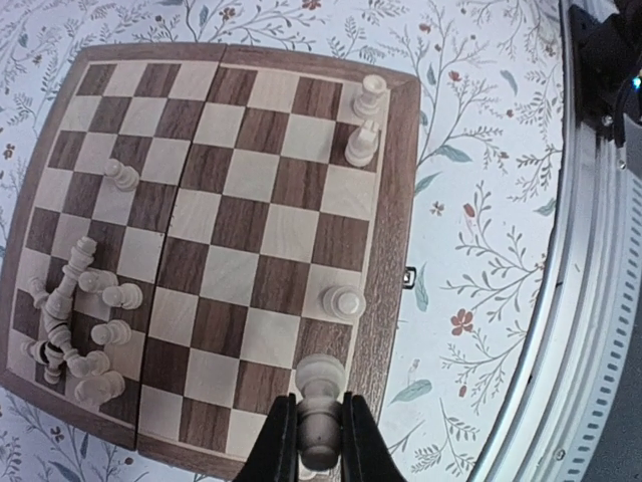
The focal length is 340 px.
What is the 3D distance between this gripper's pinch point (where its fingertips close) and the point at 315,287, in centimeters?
10.0

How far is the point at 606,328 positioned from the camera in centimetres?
21.7

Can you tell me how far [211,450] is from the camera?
6.69 inches

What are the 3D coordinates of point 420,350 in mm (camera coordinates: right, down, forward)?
(68, 76, 211)

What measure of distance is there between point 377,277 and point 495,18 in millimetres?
298

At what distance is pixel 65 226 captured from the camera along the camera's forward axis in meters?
0.190

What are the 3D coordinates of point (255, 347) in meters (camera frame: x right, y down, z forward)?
(-0.035, 0.063, 0.183)

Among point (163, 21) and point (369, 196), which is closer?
point (369, 196)

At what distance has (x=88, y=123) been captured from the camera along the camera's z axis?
204 millimetres

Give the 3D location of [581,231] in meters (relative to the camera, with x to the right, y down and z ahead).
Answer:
(0.224, -0.004, 0.233)

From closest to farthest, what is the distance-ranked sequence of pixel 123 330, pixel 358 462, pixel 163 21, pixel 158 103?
pixel 358 462 < pixel 123 330 < pixel 158 103 < pixel 163 21

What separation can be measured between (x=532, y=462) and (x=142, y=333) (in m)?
0.303

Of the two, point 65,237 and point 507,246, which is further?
point 507,246

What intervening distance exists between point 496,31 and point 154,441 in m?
0.441

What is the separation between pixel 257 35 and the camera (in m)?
0.250

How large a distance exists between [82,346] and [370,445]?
0.198 metres

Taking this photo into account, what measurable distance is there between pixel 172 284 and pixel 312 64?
6.72 inches

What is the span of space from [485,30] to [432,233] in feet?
0.720

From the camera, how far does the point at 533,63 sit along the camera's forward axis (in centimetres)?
26.2

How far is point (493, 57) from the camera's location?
25.9 centimetres

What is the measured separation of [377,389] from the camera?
0.183 metres

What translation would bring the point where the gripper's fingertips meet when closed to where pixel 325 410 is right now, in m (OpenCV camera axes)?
(0.002, -0.006, -0.011)

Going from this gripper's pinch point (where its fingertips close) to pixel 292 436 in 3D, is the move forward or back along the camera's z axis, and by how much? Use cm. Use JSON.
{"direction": "back", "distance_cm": 2.3}

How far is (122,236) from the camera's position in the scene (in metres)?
0.190

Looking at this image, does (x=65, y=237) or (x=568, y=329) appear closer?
(x=65, y=237)

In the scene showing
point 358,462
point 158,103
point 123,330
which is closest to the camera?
point 358,462

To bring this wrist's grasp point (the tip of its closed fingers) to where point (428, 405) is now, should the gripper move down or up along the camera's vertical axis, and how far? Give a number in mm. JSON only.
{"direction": "down", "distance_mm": 63}
